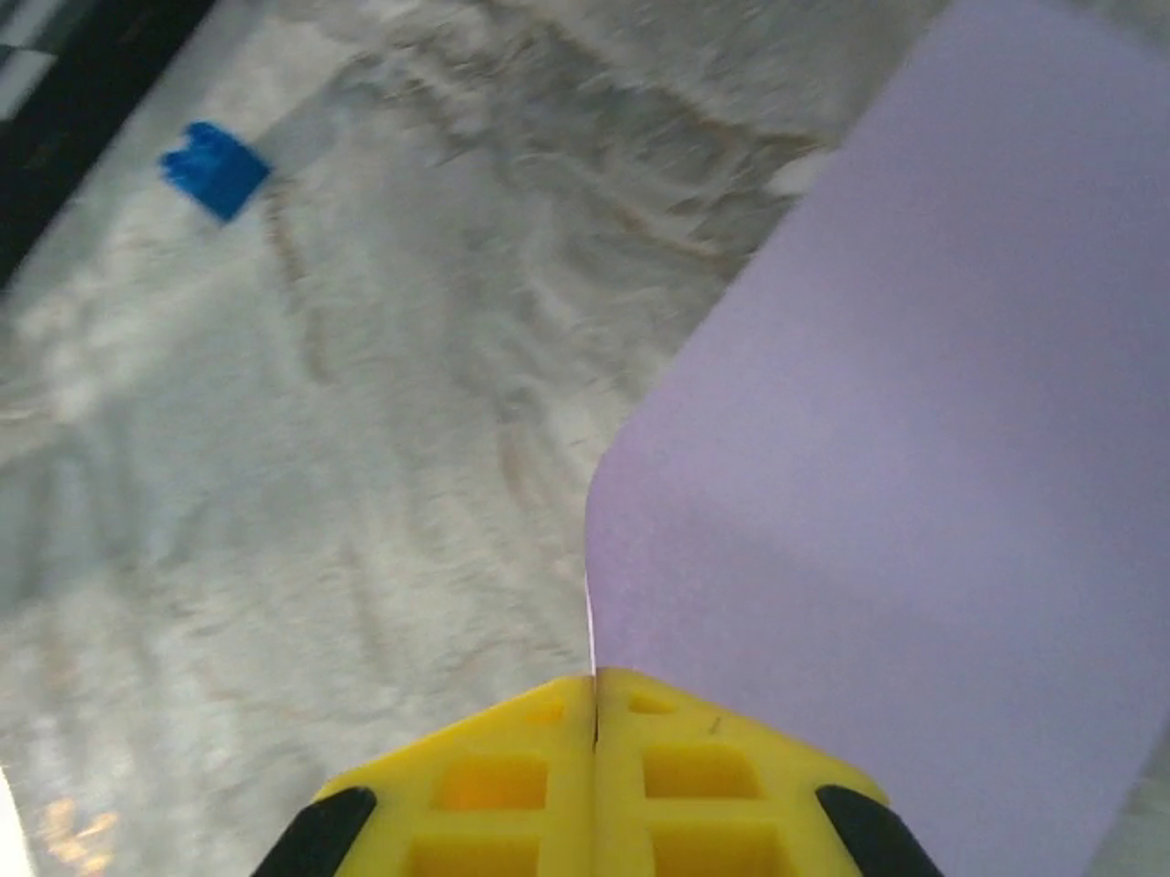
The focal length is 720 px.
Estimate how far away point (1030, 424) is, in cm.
14.0
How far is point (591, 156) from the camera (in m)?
0.230
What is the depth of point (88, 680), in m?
0.237
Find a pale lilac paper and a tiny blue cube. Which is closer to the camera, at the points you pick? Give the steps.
Pale lilac paper: pixel (880, 516), depth ≈ 14.7 cm
Tiny blue cube: pixel (216, 169), depth ≈ 28.9 cm
Compare the depths: 14.7 < 28.9
Closer to the camera: pale lilac paper
